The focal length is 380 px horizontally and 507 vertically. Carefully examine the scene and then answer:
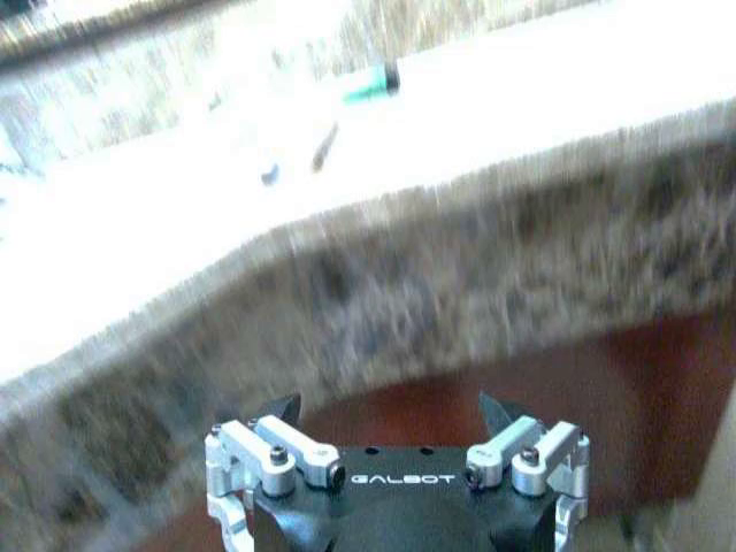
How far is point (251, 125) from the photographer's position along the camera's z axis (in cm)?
52.0
